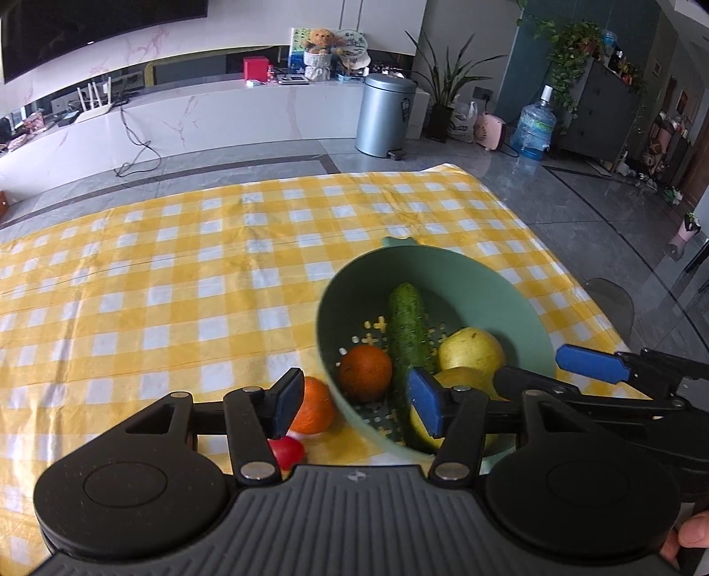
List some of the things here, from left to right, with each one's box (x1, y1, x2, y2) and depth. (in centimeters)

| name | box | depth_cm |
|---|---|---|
| red box | [243, 56, 270, 82] | 130.7 |
| red tomato | [268, 436, 305, 472] | 21.6 |
| orange fruit | [290, 377, 335, 434] | 22.4 |
| teddy bear | [303, 29, 335, 54] | 130.7 |
| green colander | [316, 237, 556, 462] | 31.6 |
| orange fruit | [338, 345, 392, 402] | 25.1 |
| metal trash can | [355, 74, 416, 160] | 132.0 |
| green cucumber | [387, 283, 435, 453] | 27.1 |
| potted plant | [406, 30, 506, 143] | 158.6 |
| yellow pear | [438, 327, 505, 378] | 25.5 |
| blue water jug | [510, 86, 557, 160] | 190.1 |

